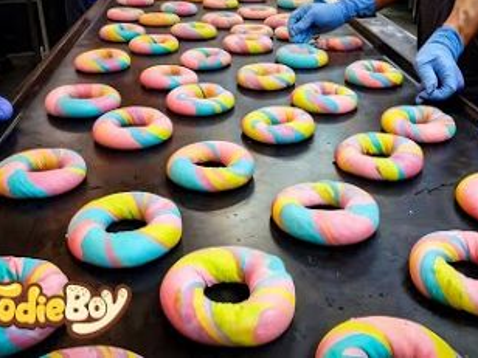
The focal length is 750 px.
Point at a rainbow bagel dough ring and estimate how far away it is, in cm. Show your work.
Pixel: (228, 315)
Edges: (160, 293), (295, 299)
Size in the image = √((295 - 160)² + (299 - 293)²) = 135 px
Actual size ≈ 11.7 cm
Distance = focal length × actual size / size in the image = 750 × 11.7 / 135 = 65.0 cm
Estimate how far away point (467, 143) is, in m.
0.971
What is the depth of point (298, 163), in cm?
92.1
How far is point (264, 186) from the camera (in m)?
0.865
